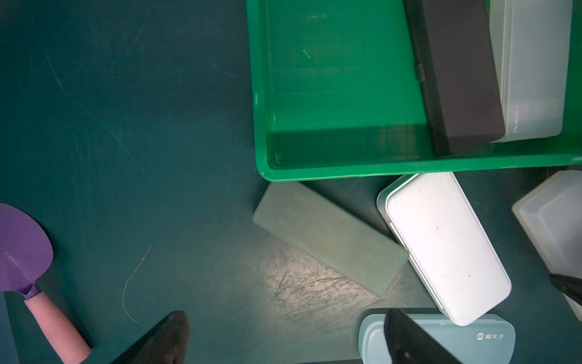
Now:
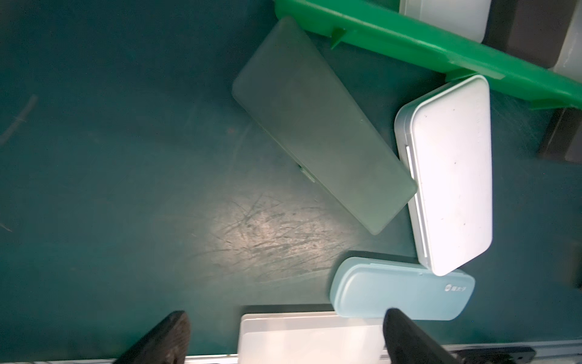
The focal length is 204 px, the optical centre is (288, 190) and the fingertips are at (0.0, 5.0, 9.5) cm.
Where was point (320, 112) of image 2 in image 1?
[313, 218]
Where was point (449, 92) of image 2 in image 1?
[411, 181]
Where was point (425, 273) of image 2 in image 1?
[447, 323]
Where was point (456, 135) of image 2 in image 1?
[430, 208]
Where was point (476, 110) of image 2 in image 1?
[441, 186]
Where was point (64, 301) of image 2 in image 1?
out of view
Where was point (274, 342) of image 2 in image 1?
out of view
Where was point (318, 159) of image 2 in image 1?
[318, 248]
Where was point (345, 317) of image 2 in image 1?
out of view
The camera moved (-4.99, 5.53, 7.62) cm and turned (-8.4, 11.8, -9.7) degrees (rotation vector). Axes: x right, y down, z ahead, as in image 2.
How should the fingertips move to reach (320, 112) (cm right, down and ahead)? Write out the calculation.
Match in image 1: (313, 218)
Lens distortion: small, but non-square pixels can throw off triangulation
Estimated depth ≈ 16.8 cm
Right of the camera ≈ 2.7 cm
Down from the camera ≈ -6.0 cm
Offset = (right, down, depth) - fingertips = (2.7, -6.0, 16.8) - (0.0, 5.0, 9.5) = (2.7, -11.0, 7.3) cm
Between the fingers? no
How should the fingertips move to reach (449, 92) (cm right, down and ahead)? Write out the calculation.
Match in image 1: (411, 181)
Lens distortion: small
Without the rotation = (411, 181) rotated by (8.4, -11.8, 9.7) degrees = (363, 169)
Shift in x = 363 - 449 = -86 px
Pixels from centre = 363 - 288 = 75 px
Depth = (focal length · move right - pixels from centre · move ahead) / shift = (204 · (-4.99) - 75 · 7.62) / (-86) = (-1017.96 - 571.5) / (-86) = -1589.46 / (-86) = 18.5 cm
Right of the camera ≈ 14.7 cm
Down from the camera ≈ -8.4 cm
Offset = (right, down, depth) - fingertips = (14.7, -8.4, 18.5) - (0.0, 5.0, 9.5) = (14.7, -13.4, 9.0) cm
Between the fingers? no
